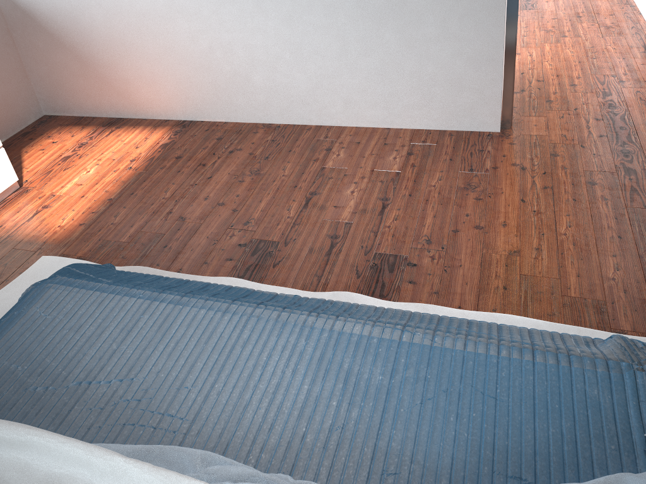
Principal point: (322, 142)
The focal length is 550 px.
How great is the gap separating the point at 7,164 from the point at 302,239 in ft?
5.43

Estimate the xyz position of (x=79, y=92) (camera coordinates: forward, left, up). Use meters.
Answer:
(3.59, 1.59, 0.32)

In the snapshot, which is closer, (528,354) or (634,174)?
(528,354)

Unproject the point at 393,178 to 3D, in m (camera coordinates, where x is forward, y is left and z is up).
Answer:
(2.59, -0.33, -0.17)

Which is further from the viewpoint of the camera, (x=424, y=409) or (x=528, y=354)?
(x=528, y=354)

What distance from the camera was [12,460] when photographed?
1.19 m

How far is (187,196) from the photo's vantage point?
8.75ft

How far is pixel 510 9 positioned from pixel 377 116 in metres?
0.87

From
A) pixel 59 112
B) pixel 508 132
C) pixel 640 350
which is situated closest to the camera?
pixel 640 350

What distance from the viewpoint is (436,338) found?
1407mm

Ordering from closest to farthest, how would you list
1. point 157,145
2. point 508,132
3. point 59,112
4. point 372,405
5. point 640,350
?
point 372,405 < point 640,350 < point 508,132 < point 157,145 < point 59,112

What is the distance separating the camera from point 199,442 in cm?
123

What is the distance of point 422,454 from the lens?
1.15m

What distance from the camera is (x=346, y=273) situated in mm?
2075

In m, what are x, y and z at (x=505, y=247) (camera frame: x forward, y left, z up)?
(2.10, -0.70, -0.40)

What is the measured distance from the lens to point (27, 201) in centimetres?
281

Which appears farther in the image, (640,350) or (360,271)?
(360,271)

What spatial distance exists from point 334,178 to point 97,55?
1.76 meters

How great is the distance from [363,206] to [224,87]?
1.25 meters

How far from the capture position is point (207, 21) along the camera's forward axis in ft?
9.95

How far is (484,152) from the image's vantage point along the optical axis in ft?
8.86

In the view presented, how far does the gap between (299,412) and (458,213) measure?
125 centimetres

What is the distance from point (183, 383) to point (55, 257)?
4.14 feet
